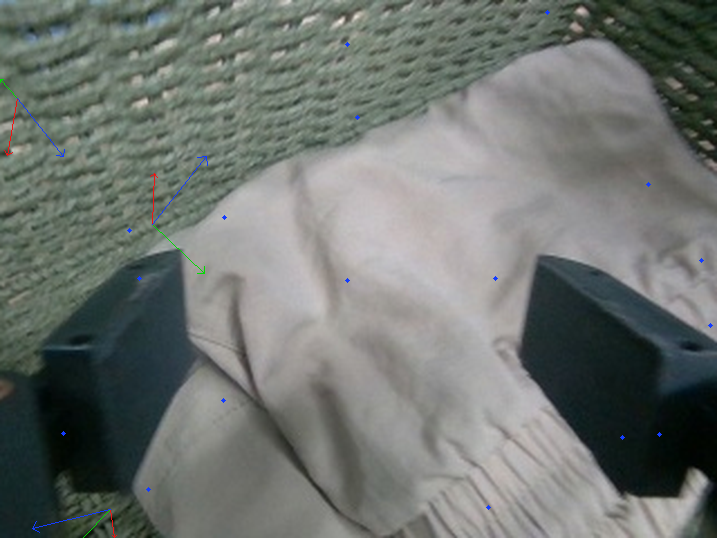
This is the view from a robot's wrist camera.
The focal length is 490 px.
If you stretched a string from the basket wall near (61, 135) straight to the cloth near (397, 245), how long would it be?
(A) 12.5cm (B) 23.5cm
(A) 12.5cm
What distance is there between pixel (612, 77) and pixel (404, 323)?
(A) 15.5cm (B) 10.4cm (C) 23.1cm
(A) 15.5cm
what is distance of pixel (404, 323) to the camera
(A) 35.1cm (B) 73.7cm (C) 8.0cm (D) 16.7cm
(D) 16.7cm
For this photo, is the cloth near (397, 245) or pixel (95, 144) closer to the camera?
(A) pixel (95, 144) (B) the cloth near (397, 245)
(A) pixel (95, 144)
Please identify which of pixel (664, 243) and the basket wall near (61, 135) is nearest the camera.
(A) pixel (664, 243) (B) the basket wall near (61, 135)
(B) the basket wall near (61, 135)
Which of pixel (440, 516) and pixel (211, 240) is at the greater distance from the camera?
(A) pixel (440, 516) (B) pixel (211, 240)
(B) pixel (211, 240)
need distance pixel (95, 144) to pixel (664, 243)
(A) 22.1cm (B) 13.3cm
(A) 22.1cm
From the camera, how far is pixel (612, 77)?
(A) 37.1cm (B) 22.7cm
(B) 22.7cm
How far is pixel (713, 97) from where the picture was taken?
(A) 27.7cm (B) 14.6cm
(A) 27.7cm
